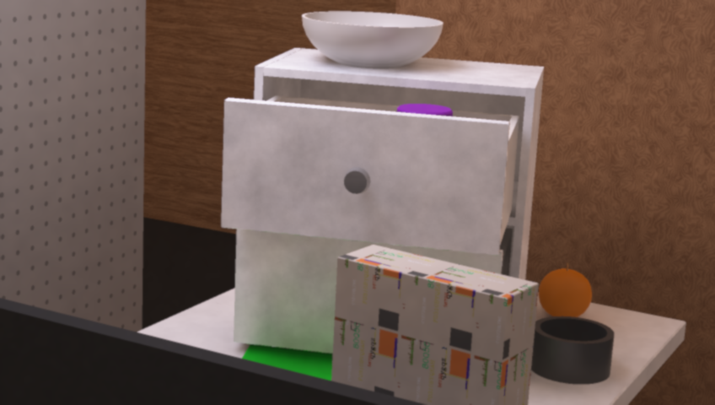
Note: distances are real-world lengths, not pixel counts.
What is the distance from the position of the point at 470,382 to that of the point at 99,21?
1008 mm

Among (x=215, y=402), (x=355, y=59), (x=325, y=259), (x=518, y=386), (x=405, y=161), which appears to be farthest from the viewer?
(x=355, y=59)

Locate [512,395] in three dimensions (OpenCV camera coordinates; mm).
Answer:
(133, 166, 1089)

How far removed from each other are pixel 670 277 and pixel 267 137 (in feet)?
2.637

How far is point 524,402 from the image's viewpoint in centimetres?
111.2

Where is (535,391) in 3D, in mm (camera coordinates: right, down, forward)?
(194, 206, 1376)

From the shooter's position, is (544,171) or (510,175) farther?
(544,171)

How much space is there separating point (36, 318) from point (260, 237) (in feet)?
1.279

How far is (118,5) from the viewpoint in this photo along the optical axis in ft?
6.228

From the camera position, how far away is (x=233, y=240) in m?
4.316

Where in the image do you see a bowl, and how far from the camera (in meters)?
(371,40), 1.465 meters

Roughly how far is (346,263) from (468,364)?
0.145 meters

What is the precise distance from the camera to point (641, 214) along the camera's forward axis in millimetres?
1874

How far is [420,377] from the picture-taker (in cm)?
111.1

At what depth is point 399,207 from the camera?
1308mm

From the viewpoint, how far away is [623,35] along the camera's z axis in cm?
183.6

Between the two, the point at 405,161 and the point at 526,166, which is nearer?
the point at 405,161

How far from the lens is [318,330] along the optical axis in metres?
1.422
